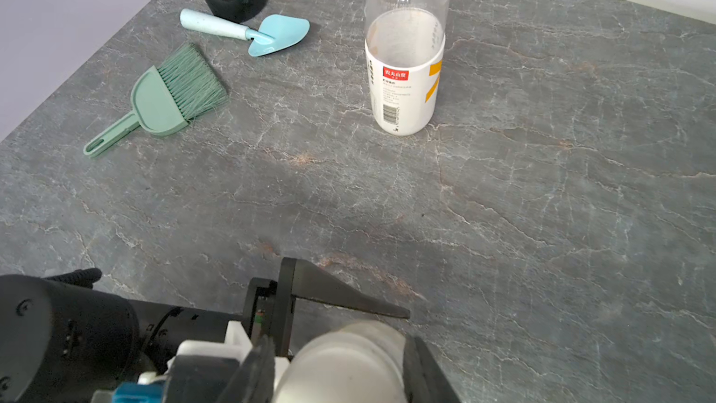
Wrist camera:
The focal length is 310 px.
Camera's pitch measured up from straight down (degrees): 22 deg
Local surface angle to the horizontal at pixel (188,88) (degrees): 4 deg
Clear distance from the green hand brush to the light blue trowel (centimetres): 2 centimeters
